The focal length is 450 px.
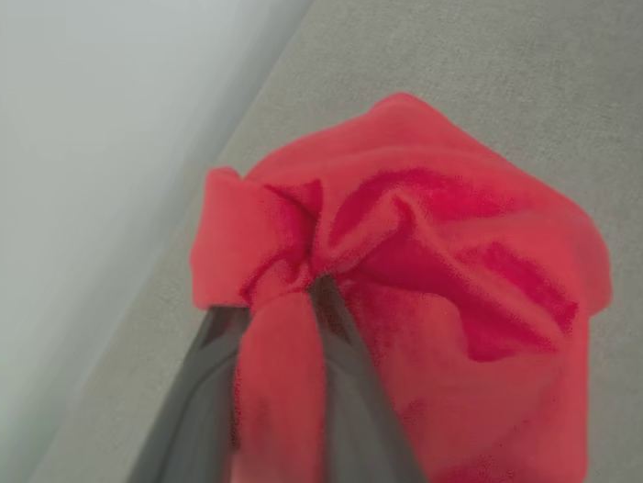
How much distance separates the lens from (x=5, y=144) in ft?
1.241

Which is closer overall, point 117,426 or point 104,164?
point 117,426

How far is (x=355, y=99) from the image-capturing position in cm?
43.0

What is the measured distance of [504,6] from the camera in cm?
42.5

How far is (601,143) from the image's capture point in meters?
0.366

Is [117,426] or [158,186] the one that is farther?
[158,186]

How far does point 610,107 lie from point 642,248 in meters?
0.120

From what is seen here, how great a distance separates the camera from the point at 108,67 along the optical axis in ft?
1.425

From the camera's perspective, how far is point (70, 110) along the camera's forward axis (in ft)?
1.374

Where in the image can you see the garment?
(437,293)

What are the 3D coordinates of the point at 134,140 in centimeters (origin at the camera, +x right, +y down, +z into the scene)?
(-21.2, -11.5, 49.8)

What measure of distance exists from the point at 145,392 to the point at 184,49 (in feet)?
1.225

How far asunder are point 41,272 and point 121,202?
0.377 feet

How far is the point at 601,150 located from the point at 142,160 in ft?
1.509

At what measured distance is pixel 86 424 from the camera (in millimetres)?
399

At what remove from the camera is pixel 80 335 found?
547 millimetres

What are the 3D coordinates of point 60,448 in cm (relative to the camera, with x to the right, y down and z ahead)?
(-24.1, 19.2, 39.9)
